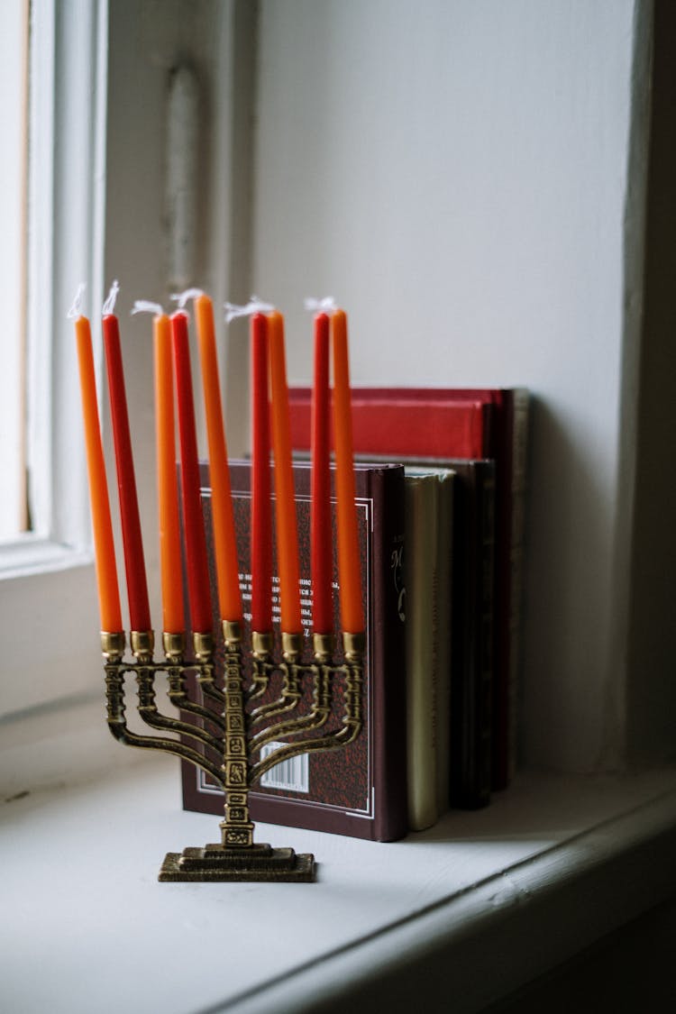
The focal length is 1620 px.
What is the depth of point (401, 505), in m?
0.708
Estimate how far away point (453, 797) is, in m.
0.773
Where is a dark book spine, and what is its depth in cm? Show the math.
Location: (390, 657)
Endpoints: (388, 469), (390, 840)
Apparent span = √((390 - 388)² + (840 - 469)²) = 371 px
Actual span ≈ 16.3 cm
Depth = focal length · actual span / apparent span = 1620 · 16.3 / 371 = 71.2 cm
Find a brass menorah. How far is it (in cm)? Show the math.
Location: (237, 729)
Endpoints: (223, 624), (258, 879)
Apparent span = √((258 - 223)² + (879 - 624)²) = 257 px
Actual span ≈ 11.0 cm
Depth = focal length · actual span / apparent span = 1620 · 11.0 / 257 = 69.3 cm
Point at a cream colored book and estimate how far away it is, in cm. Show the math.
Location: (423, 648)
Endpoints: (420, 475), (423, 827)
Apparent span = √((423 - 420)² + (827 - 475)²) = 352 px
Actual span ≈ 15.9 cm
Depth = focal length · actual span / apparent span = 1620 · 15.9 / 352 = 73.2 cm
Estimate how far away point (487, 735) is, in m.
0.775
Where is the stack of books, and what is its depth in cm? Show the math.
Location: (414, 613)
Endpoints: (377, 837), (447, 390)
Apparent span = √((447 - 377)² + (837 - 390)²) = 452 px
Actual span ≈ 21.0 cm
Depth = focal length · actual span / apparent span = 1620 · 21.0 / 452 = 75.3 cm
